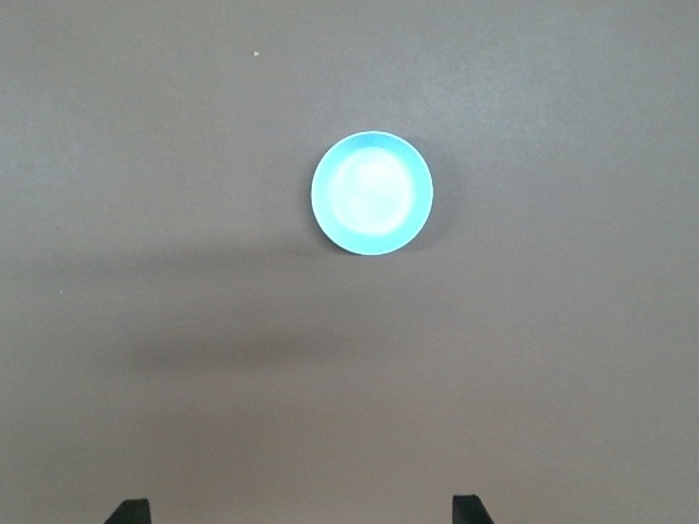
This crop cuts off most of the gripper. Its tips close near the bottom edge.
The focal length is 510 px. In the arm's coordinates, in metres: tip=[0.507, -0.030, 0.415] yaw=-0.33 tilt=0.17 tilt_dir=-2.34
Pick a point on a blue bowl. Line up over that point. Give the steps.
Blue bowl: at (373, 184)
Spot straight below the gripper: (349, 271)
Gap right in the image ≈ 0.026 m
Gap up in the image ≈ 0.096 m
Image right, in the arm's axes = (cos(yaw), sin(yaw)) = (cos(-0.33), sin(-0.33)) = (0.946, -0.324)
Image up, in the arm's axes = (-sin(yaw), cos(yaw)) = (0.324, 0.946)
Move = gap right × image right + gap up × image up = 0.026 × (0.946, -0.324) + 0.096 × (0.324, 0.946) = (0.056, 0.082) m
Goal = tip + move = (0.507, -0.030) + (0.056, 0.082) = (0.563, 0.052) m
Length of the move = √(0.056² + 0.082²) = 0.099 m
Already lined up (within 0.02 m)? 0.099 ≥ 0.02, so no
